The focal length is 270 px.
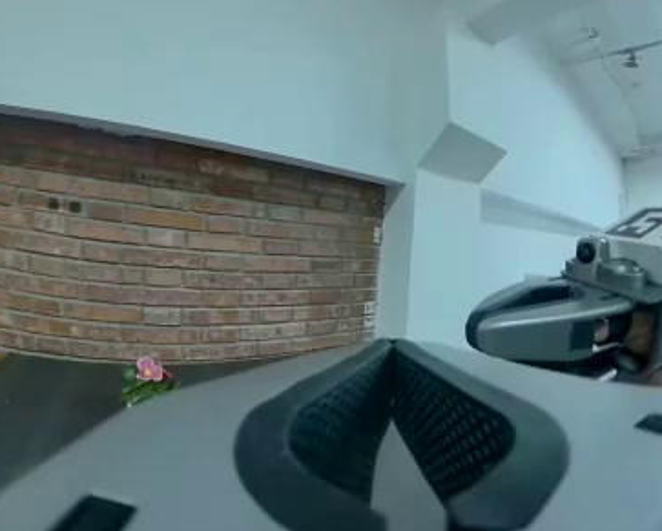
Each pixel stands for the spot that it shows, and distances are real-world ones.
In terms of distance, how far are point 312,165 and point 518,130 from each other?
4.631 feet

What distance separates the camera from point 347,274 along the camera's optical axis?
1.094 metres

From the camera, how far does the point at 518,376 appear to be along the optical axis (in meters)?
0.074

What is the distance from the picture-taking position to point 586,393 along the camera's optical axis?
5.4cm

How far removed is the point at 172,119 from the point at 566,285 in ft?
2.838

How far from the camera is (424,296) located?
1015 millimetres

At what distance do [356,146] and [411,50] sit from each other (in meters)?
0.559

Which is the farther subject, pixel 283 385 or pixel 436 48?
pixel 436 48

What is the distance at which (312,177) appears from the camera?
972mm

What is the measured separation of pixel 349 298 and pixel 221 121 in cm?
77.1

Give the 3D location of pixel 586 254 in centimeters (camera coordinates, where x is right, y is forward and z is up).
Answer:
(20.5, 16.8, -0.2)

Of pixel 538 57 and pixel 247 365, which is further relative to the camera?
pixel 538 57

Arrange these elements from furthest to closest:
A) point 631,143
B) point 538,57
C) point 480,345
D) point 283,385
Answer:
point 631,143 → point 538,57 → point 480,345 → point 283,385

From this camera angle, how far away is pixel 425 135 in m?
0.874

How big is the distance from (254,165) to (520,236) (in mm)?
1759

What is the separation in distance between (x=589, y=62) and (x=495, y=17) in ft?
7.008

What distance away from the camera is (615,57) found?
1.218 metres

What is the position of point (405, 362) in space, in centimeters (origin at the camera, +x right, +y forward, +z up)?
(2.8, 10.8, -3.9)

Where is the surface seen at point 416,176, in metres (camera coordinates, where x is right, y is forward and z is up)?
(0.312, 0.937, 0.325)

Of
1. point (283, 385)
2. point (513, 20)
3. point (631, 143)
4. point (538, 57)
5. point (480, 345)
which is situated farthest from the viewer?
point (631, 143)

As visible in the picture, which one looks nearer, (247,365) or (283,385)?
(283,385)

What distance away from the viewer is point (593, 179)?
2.117 meters

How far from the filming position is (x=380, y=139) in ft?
2.999
